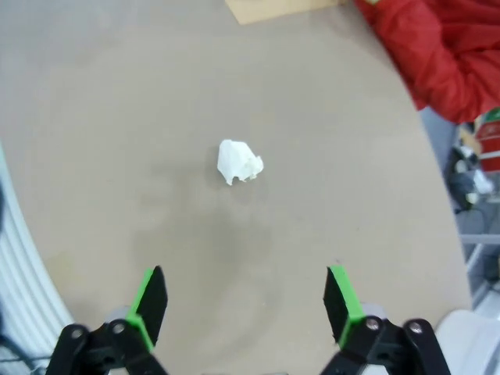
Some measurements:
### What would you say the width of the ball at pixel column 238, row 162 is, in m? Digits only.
0.055

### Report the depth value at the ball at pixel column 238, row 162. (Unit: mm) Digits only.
300

